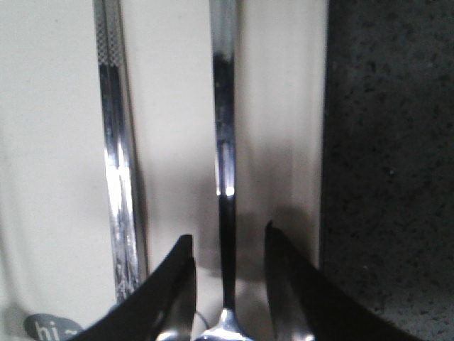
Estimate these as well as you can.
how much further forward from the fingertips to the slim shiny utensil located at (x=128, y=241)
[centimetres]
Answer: 2.0 cm
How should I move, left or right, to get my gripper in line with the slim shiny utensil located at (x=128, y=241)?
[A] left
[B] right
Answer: [A]
